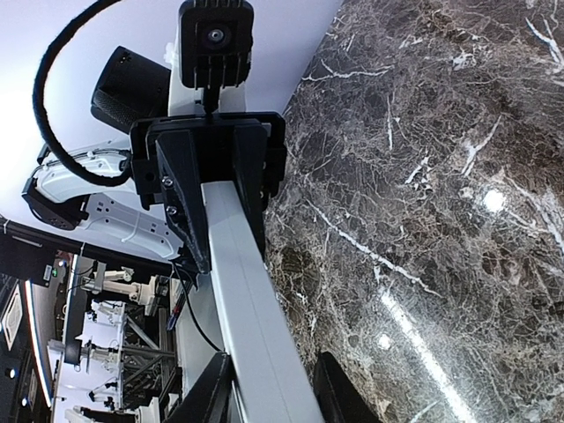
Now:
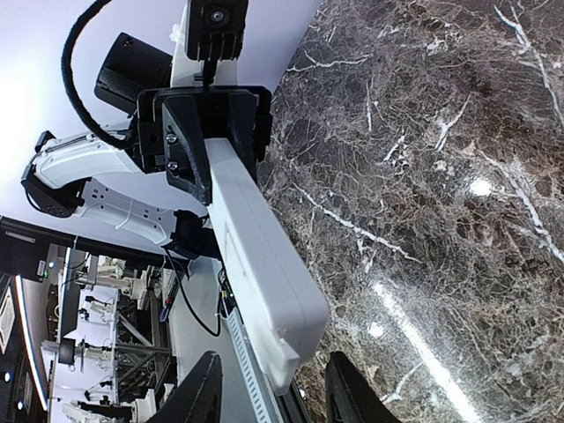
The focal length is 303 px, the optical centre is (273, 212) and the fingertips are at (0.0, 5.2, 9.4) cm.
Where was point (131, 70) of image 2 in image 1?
[128, 90]
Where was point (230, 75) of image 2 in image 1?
[236, 101]
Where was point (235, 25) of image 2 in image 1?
[239, 45]
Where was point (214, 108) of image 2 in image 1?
[218, 143]
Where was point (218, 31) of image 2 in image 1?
[217, 53]
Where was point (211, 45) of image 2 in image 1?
[211, 70]
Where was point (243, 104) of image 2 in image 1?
[251, 139]
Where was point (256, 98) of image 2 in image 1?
[268, 128]
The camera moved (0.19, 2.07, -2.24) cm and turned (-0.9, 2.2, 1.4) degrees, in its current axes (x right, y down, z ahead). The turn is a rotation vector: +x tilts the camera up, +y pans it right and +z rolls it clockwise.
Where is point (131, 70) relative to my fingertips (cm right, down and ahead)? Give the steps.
Match in image 1: (128, 90)
Lens distortion: too large to triangulate
Depth ≈ 22.4 cm
Right of the camera ≈ -12.4 cm
Down from the camera ≈ -12.4 cm
From the fingertips = (right, down, depth) − fingertips = (-12.4, -12.4, 22.4) − (0.0, 5.2, 9.4) = (-12.4, -17.6, 13.0) cm
Is that point where the fingertips would close? no
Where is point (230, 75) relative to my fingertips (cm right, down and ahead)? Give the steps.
Match in image 1: (236, 101)
Lens distortion: too large to triangulate
Depth ≈ 20.6 cm
Right of the camera ≈ -3.2 cm
Down from the camera ≈ -10.1 cm
From the fingertips = (right, down, depth) − fingertips = (-3.2, -10.1, 20.6) − (0.0, 5.2, 9.4) = (-3.2, -15.3, 11.2) cm
Is that point where the fingertips would close? no
